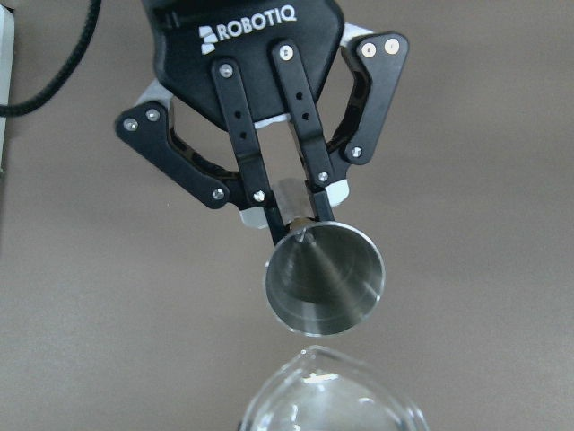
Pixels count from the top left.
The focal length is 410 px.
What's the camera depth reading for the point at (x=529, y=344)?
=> 13 inches
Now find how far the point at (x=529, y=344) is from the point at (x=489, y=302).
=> 2 inches
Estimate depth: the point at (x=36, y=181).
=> 15 inches
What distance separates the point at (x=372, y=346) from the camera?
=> 14 inches
